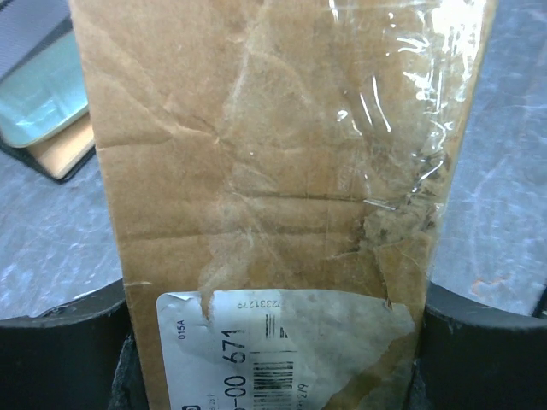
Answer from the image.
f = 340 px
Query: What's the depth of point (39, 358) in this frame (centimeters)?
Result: 5.3 cm
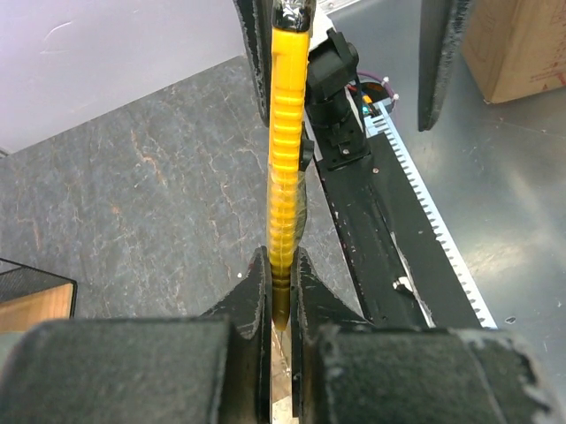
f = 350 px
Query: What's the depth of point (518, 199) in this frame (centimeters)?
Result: 42.8 cm
